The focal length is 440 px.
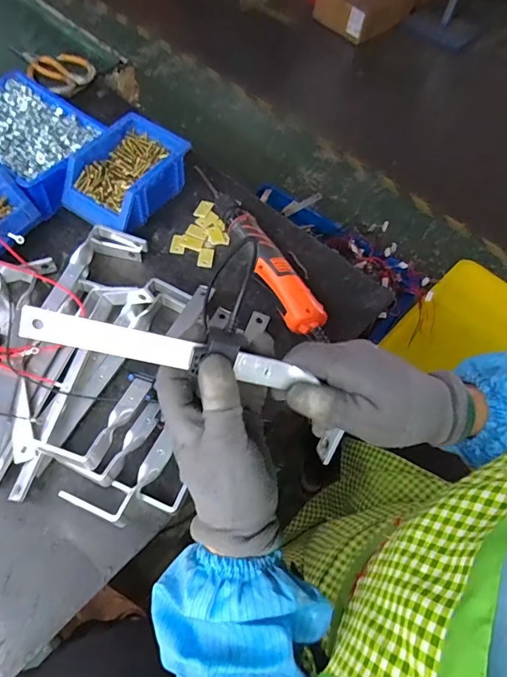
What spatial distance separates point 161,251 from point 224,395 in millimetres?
358

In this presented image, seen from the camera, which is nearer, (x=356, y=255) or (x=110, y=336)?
(x=110, y=336)

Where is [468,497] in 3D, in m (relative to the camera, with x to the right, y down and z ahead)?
(0.132, 0.098, 0.270)

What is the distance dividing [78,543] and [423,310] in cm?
117.8

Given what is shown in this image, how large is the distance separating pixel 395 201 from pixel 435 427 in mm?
1628

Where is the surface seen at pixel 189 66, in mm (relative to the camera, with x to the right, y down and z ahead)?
(-320, -1324, 2223)

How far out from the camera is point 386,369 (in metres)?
0.32

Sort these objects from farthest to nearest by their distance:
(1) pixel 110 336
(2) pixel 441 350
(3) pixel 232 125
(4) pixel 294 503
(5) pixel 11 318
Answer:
(3) pixel 232 125 → (2) pixel 441 350 → (4) pixel 294 503 → (5) pixel 11 318 → (1) pixel 110 336

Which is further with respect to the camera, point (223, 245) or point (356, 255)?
point (356, 255)

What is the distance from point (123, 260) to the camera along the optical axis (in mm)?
577

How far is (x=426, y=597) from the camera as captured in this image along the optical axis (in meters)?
0.23

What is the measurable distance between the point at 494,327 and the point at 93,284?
130.0cm

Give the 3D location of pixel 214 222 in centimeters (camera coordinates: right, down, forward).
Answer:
(-5.6, -16.0, 61.7)

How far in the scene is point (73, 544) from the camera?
39.5 cm

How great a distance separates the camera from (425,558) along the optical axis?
0.841ft

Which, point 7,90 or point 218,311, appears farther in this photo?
point 7,90

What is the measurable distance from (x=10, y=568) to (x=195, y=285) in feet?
1.20

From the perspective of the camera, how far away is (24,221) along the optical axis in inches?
21.72

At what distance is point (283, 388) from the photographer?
1.077 ft

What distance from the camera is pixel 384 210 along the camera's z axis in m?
1.77

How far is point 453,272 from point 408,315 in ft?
0.73

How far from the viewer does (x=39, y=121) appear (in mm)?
614

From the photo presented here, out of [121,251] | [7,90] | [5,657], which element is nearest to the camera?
[5,657]
